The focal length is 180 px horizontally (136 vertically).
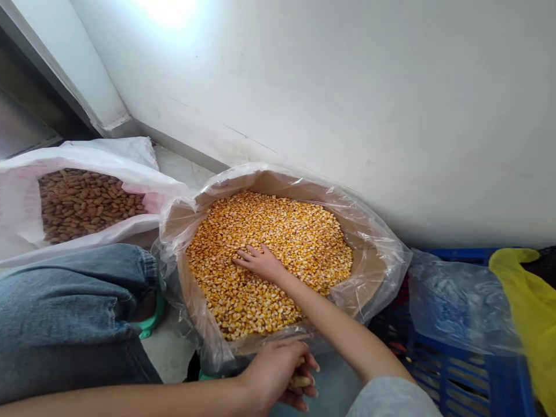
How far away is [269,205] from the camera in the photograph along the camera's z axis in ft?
1.734

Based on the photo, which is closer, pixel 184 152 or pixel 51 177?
pixel 51 177

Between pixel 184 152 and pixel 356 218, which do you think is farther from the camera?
pixel 184 152

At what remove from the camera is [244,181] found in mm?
428

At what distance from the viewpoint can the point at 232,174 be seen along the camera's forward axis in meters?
0.407

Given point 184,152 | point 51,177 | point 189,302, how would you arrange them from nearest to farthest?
1. point 189,302
2. point 51,177
3. point 184,152

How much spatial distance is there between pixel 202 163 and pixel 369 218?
1.995ft

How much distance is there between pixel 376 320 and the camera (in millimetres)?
547

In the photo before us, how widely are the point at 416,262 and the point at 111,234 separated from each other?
712 mm

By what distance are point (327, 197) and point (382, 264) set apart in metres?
0.235

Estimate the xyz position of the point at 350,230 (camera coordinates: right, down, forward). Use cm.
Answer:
(18.9, 7.8, 53.3)

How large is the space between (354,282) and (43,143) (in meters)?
1.036

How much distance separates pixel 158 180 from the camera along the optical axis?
37.2 cm

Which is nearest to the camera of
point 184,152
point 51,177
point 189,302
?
point 189,302

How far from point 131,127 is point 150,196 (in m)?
0.393

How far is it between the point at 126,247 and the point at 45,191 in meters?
0.358

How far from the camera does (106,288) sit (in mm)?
189

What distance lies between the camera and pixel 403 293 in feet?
1.745

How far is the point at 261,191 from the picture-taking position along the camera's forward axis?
54.8 cm

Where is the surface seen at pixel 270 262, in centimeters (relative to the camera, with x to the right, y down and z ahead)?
(-2.1, 16.7, 43.3)

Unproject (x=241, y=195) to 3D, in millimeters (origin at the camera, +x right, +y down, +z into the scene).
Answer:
(-108, -52, 525)

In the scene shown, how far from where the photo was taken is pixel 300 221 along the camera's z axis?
0.515 metres
